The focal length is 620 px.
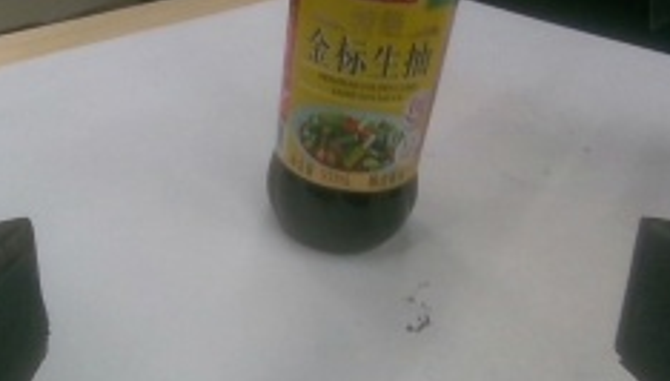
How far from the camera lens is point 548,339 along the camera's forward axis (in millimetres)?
247

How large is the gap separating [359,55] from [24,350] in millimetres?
163

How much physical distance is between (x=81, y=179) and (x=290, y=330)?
0.138 metres

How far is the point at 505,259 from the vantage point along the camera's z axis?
287mm

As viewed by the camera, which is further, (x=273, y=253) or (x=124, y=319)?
(x=273, y=253)

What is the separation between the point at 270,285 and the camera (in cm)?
24.9

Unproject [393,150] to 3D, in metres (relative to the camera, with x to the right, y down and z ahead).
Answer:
(0.022, -0.015, 0.242)

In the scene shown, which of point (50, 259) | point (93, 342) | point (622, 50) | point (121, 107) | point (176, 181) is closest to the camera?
point (93, 342)

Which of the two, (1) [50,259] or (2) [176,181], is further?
(2) [176,181]

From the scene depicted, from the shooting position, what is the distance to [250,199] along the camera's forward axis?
300 mm

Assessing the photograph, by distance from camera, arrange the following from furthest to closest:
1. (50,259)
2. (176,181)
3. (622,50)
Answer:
(622,50) → (176,181) → (50,259)

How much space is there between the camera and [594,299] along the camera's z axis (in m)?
0.272

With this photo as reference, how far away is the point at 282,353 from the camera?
0.723 ft

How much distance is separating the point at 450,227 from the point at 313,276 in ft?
0.263

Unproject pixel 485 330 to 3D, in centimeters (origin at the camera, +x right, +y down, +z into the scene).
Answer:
(5.7, 5.4, 24.5)

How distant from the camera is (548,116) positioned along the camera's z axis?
42.6cm

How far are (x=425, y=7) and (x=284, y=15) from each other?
355 mm

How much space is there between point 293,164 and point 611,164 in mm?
219

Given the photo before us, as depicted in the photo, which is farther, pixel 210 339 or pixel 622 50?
pixel 622 50

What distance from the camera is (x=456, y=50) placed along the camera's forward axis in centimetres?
50.8

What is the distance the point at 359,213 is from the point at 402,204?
21 mm

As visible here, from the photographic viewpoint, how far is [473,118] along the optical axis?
1.343 feet

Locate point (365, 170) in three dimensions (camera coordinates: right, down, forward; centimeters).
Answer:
(1.1, -0.8, 24.3)
